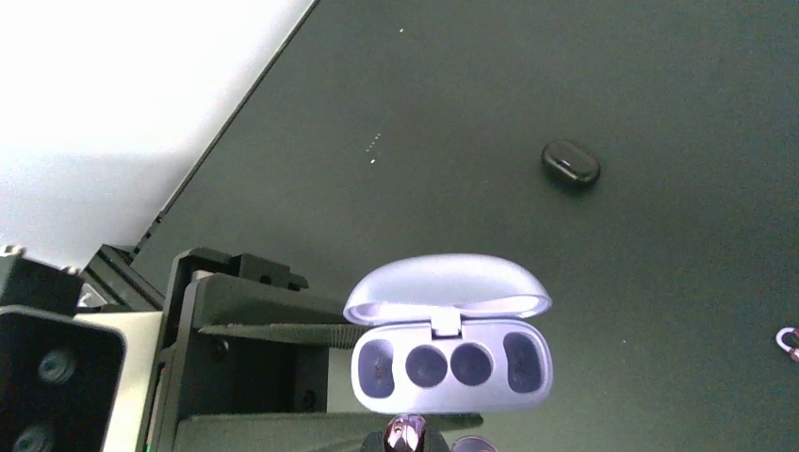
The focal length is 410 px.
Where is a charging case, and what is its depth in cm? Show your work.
Location: (450, 357)
Edges: (361, 336), (537, 331)
Span in pixels = √((537 - 361)² + (336 - 331)²) = 176 px
Actual span ≈ 5.7 cm
Depth = focal length × actual span / span in pixels = 410 × 5.7 / 176 = 13.3 cm
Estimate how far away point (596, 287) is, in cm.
41.0
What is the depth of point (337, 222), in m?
0.533
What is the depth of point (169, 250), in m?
0.607
